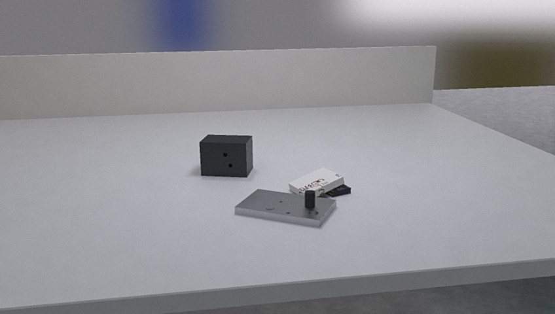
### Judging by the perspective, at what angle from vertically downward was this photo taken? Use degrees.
73

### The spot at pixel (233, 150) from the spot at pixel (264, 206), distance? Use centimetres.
21.4

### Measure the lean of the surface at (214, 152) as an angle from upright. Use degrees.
0

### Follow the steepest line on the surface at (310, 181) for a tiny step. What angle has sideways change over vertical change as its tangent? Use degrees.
76

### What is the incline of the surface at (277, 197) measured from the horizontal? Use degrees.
0

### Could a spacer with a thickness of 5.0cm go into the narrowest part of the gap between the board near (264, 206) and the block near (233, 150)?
yes

